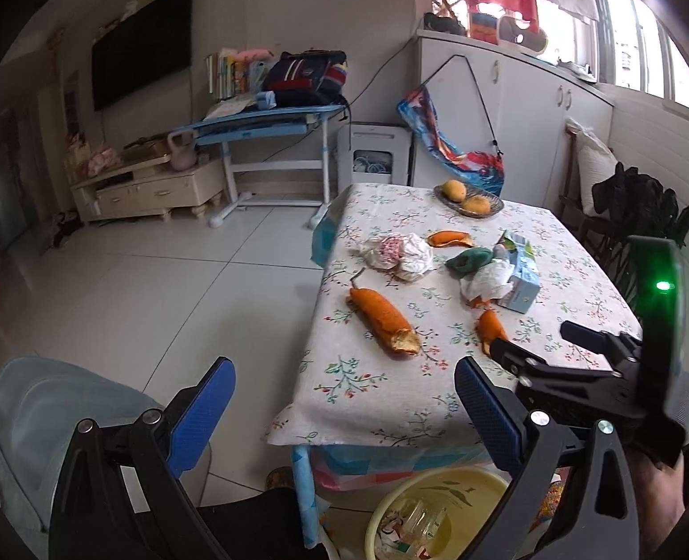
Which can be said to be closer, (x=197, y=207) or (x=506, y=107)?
(x=506, y=107)

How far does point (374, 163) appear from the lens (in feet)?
4.231

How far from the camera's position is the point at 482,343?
24.4cm

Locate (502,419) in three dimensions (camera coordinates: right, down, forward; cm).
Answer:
(5.0, 4.4, 6.7)

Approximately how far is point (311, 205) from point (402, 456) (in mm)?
1424

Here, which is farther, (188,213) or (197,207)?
(188,213)

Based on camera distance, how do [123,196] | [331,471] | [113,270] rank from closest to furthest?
[331,471]
[113,270]
[123,196]

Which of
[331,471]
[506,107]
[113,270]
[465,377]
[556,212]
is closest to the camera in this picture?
[465,377]

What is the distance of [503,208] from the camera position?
1.686ft

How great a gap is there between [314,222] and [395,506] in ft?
4.067

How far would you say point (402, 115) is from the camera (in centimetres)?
106.2

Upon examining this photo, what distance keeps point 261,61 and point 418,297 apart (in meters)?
1.570

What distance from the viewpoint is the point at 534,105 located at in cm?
90.6

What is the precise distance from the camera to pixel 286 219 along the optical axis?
4.603 feet

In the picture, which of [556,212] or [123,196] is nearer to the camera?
[556,212]

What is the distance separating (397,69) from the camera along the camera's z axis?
112.0cm

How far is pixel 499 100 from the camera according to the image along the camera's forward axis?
94.4cm

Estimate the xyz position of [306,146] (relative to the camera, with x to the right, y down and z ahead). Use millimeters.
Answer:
(-219, -764, 1430)

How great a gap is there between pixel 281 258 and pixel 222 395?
1069 mm

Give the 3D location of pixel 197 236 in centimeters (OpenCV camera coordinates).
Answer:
(-77.9, -23.3, 129.6)

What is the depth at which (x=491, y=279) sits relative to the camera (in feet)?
0.858

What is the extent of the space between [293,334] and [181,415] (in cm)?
76.8

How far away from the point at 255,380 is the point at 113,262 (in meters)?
1.223
